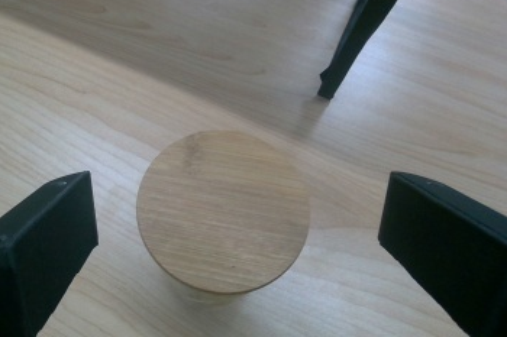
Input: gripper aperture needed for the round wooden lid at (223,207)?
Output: 2.6 in
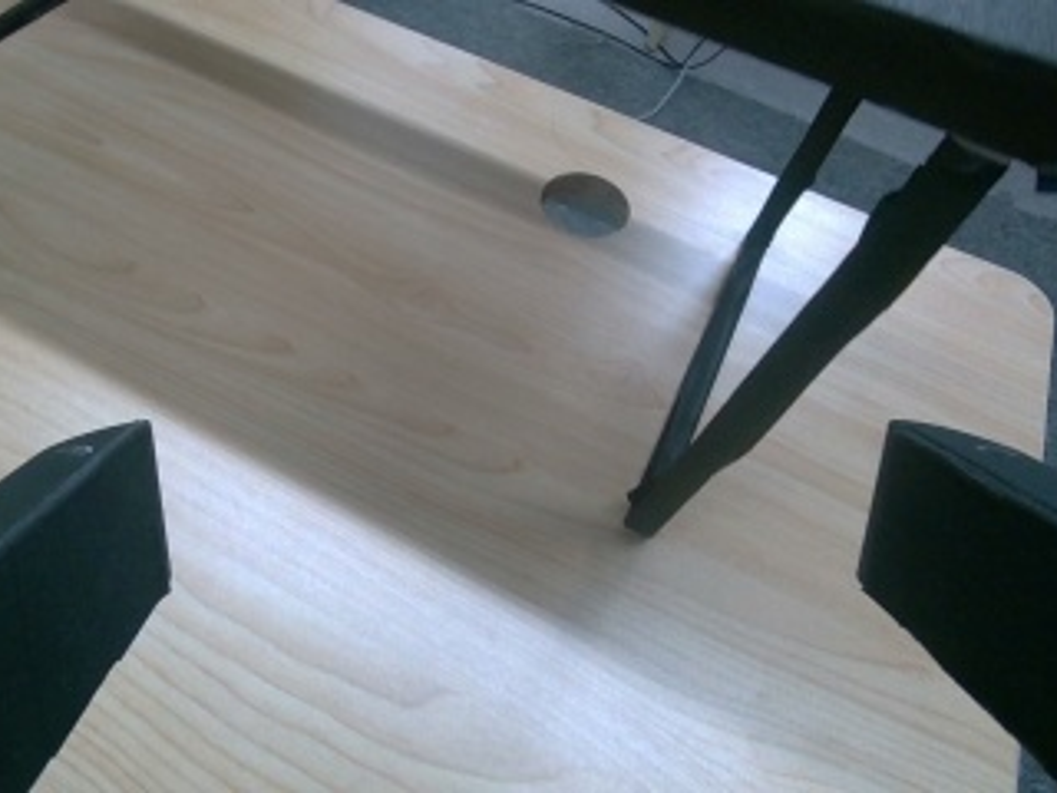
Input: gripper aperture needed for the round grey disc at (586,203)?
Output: 1.9 in
